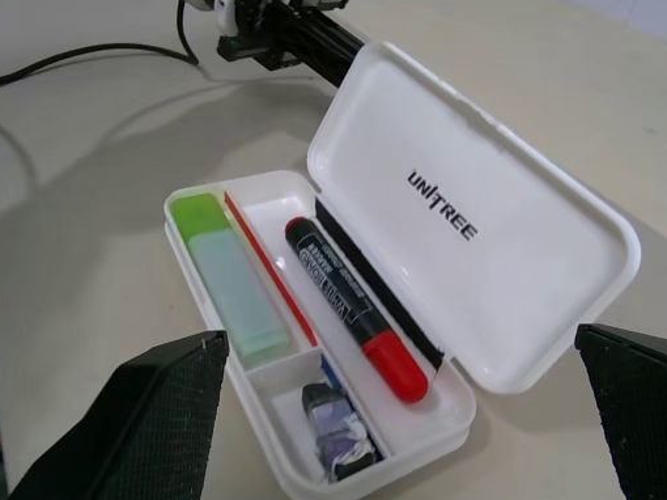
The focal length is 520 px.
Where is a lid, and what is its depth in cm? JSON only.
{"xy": [496, 249], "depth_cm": 24.3}
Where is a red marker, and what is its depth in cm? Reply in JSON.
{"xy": [383, 347], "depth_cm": 24.5}
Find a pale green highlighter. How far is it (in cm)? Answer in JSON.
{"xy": [253, 321], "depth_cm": 25.8}
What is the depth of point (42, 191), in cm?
32.2
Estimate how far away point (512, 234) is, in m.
0.237
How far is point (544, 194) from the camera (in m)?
0.225
